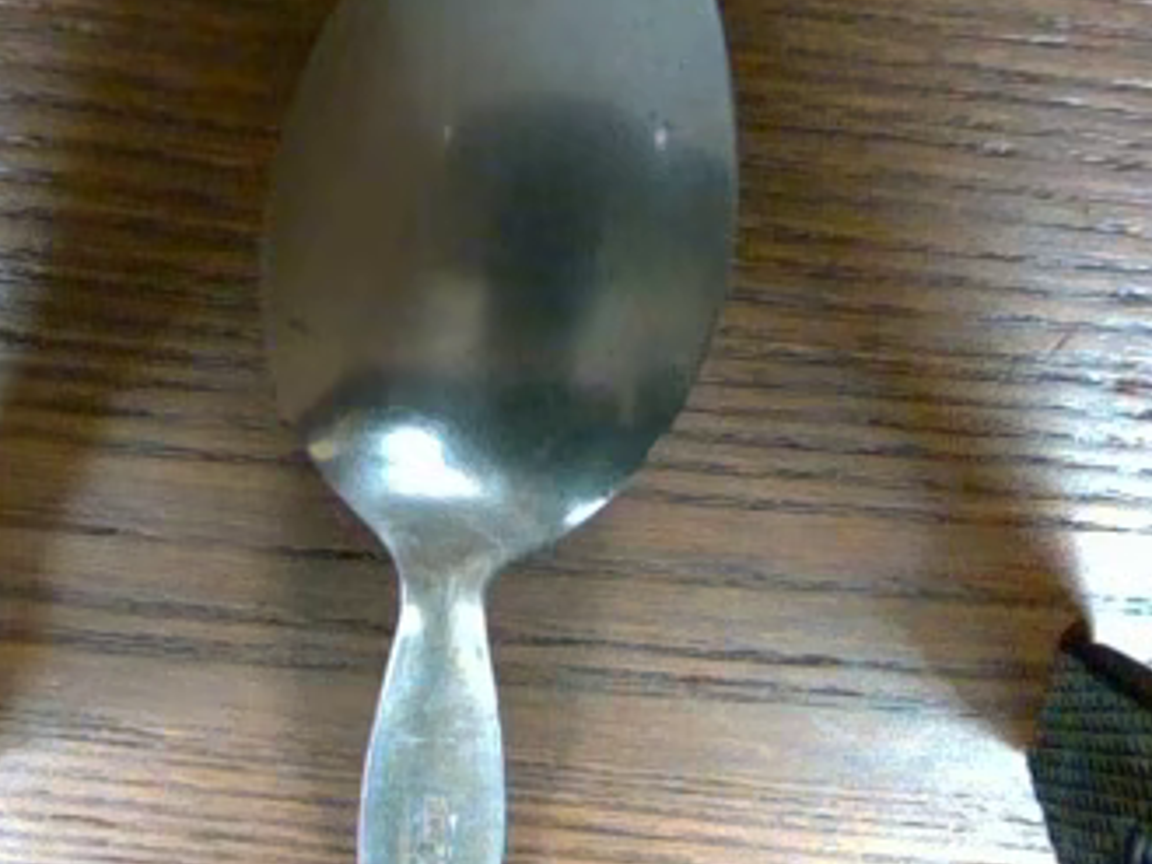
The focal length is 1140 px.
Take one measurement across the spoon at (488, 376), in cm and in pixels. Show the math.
Actual span ≈ 2.7 cm
Endpoints: (267, 329), (674, 417)
Span in pixels = √((674 − 267)² + (417 − 329)²) = 416 px
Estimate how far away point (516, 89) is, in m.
0.066
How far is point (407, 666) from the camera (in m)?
0.084
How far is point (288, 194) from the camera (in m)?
0.072
